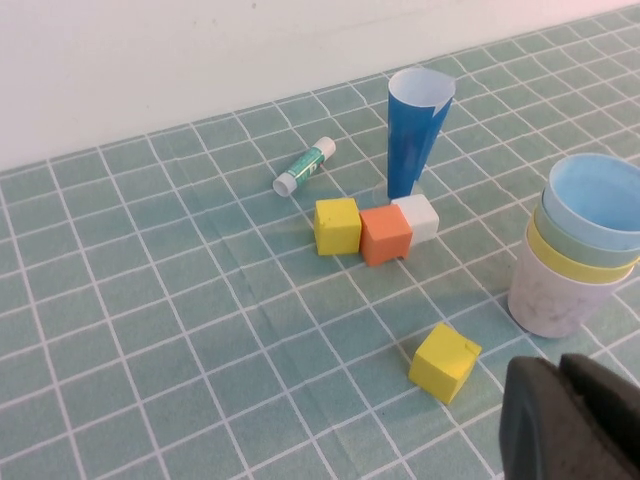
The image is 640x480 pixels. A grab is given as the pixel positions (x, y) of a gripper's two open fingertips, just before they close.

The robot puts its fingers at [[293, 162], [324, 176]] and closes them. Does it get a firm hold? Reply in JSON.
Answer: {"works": true}

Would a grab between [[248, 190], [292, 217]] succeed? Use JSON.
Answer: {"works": false, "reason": "misses"}

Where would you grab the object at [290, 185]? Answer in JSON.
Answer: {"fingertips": [[281, 160], [333, 180]]}

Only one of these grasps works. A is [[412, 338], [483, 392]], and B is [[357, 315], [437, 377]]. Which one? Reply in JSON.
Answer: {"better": "A", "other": "finger_hits_object"}

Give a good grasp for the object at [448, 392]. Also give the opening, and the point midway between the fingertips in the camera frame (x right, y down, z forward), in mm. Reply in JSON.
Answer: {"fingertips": [[408, 349], [476, 393]], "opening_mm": 58, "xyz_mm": [89, 92, 453]}

